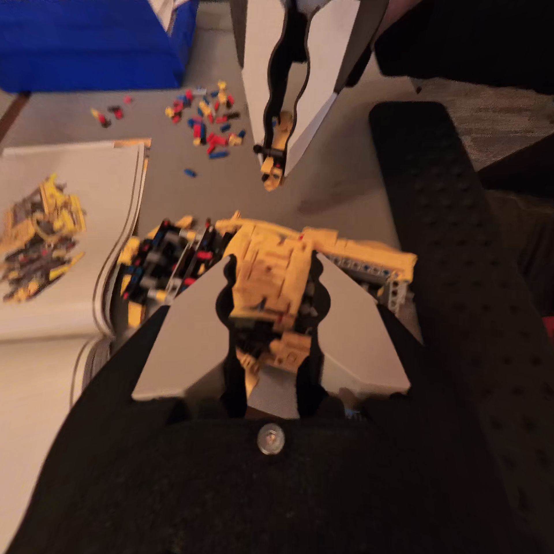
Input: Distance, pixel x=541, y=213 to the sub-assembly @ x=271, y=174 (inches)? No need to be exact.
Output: 16 inches
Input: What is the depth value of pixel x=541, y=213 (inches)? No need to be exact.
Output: 13 inches
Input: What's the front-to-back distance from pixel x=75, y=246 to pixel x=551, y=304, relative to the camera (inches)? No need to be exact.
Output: 2 inches
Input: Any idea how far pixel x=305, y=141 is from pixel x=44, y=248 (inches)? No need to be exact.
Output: 11 inches
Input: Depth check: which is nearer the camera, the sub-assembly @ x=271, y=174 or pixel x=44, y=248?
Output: The sub-assembly @ x=271, y=174
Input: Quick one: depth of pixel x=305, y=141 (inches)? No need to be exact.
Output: 7 inches
